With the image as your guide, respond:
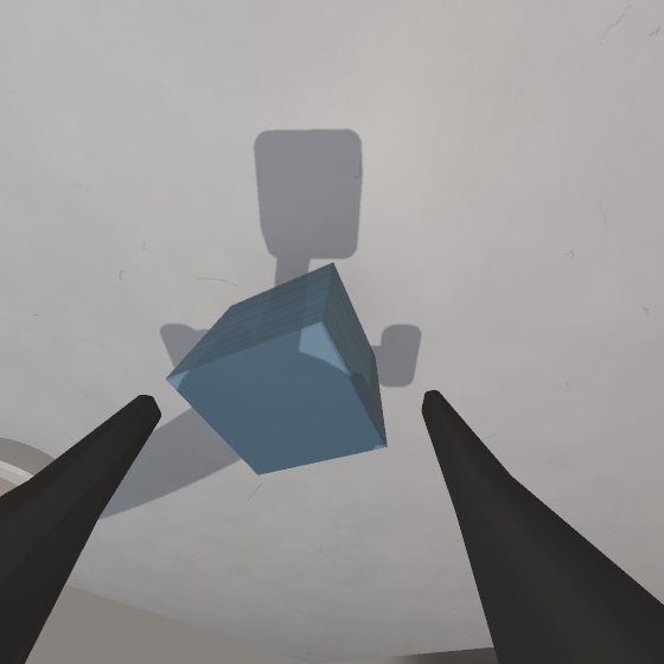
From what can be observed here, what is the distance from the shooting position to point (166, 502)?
272 millimetres

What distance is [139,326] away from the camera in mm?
162

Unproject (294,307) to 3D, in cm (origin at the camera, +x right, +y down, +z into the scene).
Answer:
(-1.4, -0.9, 10.1)

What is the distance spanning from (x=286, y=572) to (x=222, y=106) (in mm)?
474

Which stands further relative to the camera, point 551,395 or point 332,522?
point 332,522

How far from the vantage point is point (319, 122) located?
0.346 ft

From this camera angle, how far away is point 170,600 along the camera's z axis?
44.6 cm

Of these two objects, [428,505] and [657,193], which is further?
[428,505]

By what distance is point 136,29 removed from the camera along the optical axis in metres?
0.095

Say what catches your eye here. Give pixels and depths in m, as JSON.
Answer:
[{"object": "block", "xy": [288, 376], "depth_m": 0.092}]

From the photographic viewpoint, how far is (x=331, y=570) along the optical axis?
0.339 m

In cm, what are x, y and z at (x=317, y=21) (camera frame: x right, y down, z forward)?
(-0.5, -10.7, 9.1)

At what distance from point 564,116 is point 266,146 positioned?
11.6 centimetres

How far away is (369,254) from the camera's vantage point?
0.131 m

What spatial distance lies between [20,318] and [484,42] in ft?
0.889

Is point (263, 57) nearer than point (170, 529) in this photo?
Yes

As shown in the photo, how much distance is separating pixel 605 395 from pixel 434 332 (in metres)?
0.121

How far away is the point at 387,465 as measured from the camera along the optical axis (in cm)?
21.8
